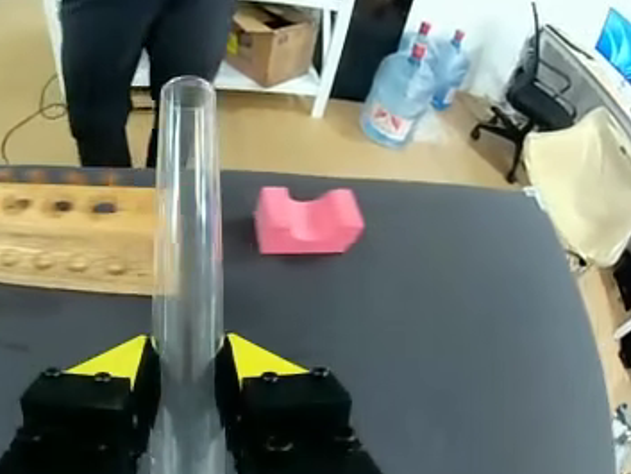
Tell me which of the point at (2, 415) and the point at (444, 61) sits nearer to the lens. -> The point at (2, 415)
From the camera, how far is the point at (140, 138)? A rough figure will do. -> 127 centimeters
Estimate the depth separation of the point at (33, 127) relative to the point at (295, 274). A rough figure will do. -> 90 centimeters
